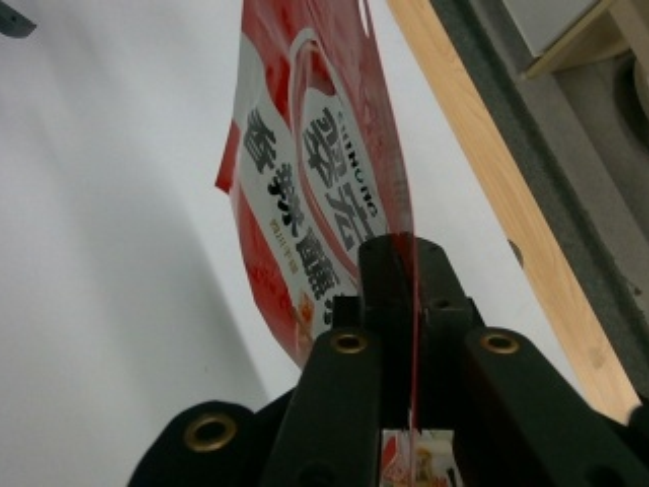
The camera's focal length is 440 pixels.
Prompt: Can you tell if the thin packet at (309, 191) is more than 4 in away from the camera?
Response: Yes

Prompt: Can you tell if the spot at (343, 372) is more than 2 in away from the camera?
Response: Yes

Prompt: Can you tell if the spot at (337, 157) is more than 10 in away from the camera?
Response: No

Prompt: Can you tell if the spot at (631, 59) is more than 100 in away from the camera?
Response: No

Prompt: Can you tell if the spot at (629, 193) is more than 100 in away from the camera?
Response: No

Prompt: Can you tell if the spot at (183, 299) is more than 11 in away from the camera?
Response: Yes

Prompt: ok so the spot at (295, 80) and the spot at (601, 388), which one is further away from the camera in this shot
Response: The spot at (601, 388)

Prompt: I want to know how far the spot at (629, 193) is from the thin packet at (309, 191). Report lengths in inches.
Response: 66.1 in

